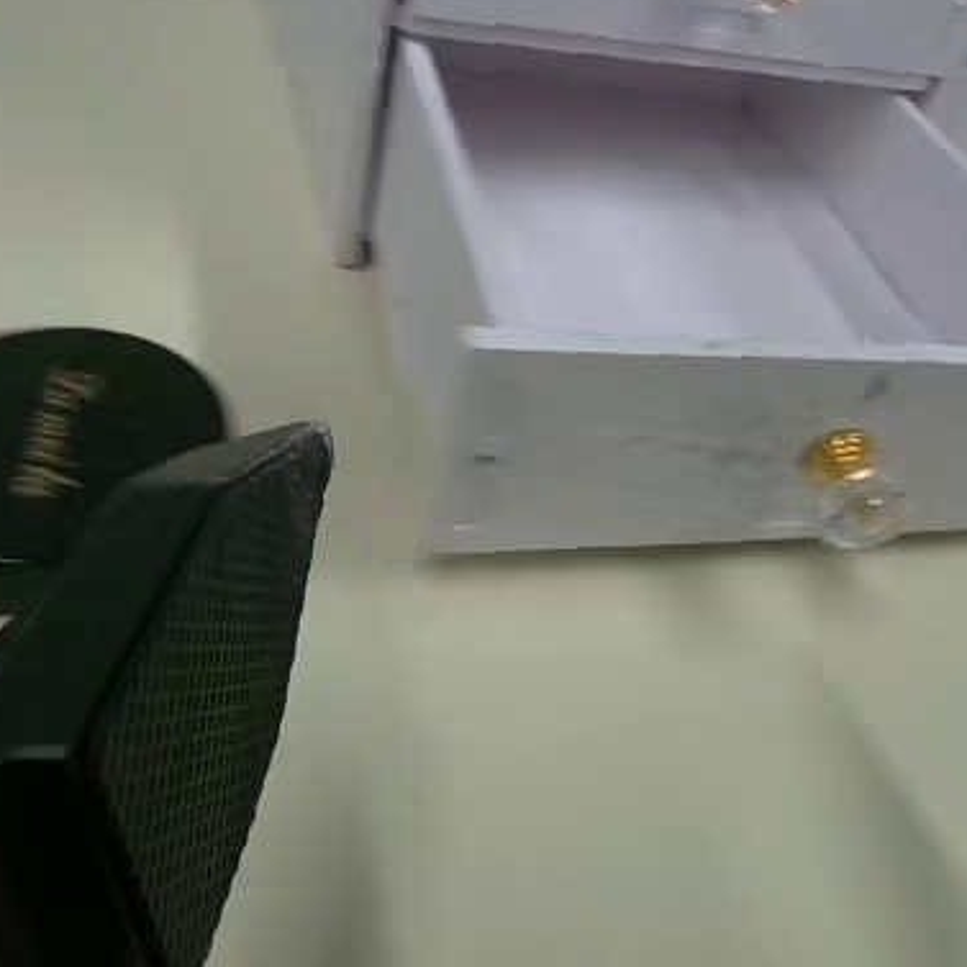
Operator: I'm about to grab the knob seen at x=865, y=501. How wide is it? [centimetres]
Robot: 1.4 centimetres
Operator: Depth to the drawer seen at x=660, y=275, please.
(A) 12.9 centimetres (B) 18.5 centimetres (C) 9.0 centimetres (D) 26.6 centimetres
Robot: D
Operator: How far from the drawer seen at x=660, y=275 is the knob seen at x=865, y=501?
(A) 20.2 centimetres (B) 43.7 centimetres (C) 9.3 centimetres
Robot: C
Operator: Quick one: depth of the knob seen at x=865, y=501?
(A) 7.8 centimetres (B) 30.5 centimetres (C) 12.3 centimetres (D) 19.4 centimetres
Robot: D
